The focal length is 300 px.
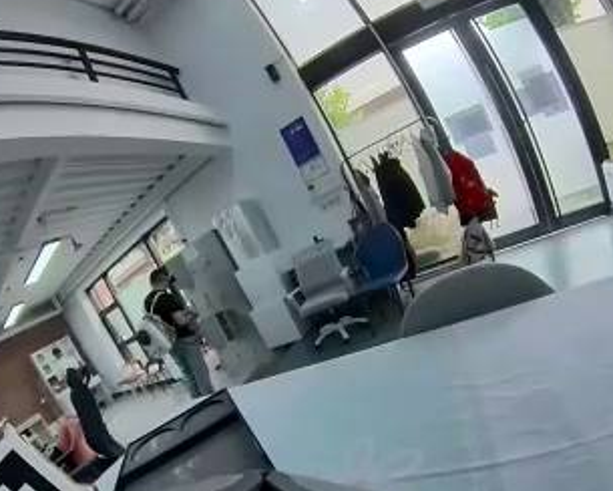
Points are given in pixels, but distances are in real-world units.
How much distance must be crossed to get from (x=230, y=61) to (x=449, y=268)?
11.210ft

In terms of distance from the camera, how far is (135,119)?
2.39 meters

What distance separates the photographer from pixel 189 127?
3012 millimetres

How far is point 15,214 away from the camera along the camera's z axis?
2.27 metres

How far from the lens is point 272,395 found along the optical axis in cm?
60.0

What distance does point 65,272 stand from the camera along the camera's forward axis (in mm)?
4142

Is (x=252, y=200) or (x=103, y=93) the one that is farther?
(x=252, y=200)

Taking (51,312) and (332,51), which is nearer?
(332,51)

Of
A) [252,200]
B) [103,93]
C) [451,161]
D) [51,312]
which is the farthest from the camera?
[51,312]

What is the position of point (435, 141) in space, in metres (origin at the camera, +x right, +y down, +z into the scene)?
(1.176, -0.976, 2.785)

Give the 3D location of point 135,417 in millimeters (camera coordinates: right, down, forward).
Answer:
(-2277, 2217, 3185)

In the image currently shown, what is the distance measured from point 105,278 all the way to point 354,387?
551.9 centimetres

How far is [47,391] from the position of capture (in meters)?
3.76

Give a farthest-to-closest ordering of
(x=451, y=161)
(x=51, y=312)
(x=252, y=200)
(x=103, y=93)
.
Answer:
(x=51, y=312) → (x=252, y=200) → (x=451, y=161) → (x=103, y=93)

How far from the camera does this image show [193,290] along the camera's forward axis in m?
3.63

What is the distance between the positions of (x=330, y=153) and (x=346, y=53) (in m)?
1.19

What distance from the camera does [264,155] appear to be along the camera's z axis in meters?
3.49

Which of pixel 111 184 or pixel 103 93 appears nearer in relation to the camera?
pixel 103 93

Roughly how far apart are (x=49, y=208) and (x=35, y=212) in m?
0.57

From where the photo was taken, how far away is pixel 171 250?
437.7 cm

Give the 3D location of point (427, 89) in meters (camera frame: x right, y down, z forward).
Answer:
(1.285, -1.689, 3.172)

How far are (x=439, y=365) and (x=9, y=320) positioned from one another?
19.630ft

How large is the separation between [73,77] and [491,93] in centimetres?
402.5
